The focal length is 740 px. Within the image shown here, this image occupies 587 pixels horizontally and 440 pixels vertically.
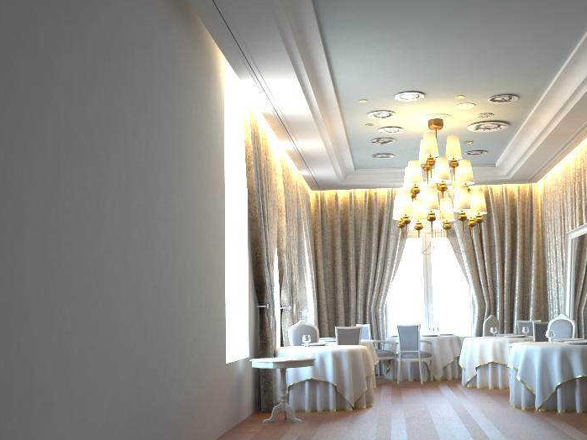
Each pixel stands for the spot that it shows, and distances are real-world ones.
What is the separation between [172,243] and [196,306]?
97cm

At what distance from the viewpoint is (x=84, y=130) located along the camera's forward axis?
4.85 meters

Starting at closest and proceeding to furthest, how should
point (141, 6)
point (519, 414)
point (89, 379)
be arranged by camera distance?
point (89, 379), point (141, 6), point (519, 414)

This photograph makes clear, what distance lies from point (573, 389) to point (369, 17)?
5339 mm

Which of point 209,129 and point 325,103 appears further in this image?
point 325,103

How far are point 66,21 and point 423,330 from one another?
19295 millimetres

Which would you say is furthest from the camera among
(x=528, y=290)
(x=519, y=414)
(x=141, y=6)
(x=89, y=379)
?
(x=528, y=290)

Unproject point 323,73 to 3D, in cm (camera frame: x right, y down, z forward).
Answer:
(38, -181, 925)

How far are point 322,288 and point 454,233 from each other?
125 inches

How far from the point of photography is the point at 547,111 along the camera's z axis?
10913 millimetres

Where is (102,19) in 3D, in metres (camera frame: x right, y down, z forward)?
(-1.30, -1.37, 5.23)

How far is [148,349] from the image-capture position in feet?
19.4

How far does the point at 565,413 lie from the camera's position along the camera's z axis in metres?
9.04

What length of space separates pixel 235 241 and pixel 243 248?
155mm

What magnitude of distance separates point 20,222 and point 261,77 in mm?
5145

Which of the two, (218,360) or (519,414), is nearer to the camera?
(218,360)

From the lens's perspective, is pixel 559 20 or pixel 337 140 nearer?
pixel 559 20

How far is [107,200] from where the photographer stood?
5.18 m

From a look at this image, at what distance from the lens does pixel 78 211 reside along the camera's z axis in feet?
15.4

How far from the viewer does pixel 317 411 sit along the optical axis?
10.0 metres

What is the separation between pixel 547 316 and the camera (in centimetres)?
1578

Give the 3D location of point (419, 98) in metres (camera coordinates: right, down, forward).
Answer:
(1.78, -1.71, 10.43)

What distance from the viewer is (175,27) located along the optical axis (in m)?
6.99
